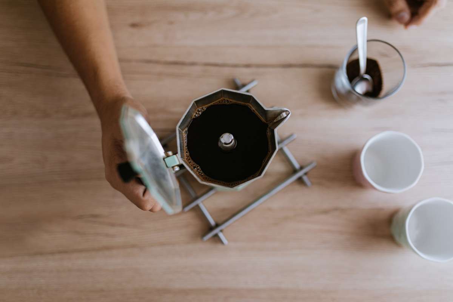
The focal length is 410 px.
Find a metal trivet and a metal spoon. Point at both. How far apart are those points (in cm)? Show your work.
Metal trivet: pixel (256, 202), depth: about 51.0 cm
Metal spoon: pixel (361, 48), depth: about 49.5 cm
Difference in the image plane: about 22.5 cm
Depth difference = 51.0 - 49.5 = 1.5 cm
Total distance = sqrt(difference in the image plane^2 + depth difference^2) = sqrt(22.5^2 + 1.5^2) = 22.5 cm
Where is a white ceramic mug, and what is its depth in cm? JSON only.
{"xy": [389, 162], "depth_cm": 51.9}
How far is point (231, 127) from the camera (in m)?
0.439
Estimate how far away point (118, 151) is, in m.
0.449
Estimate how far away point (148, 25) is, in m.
0.540
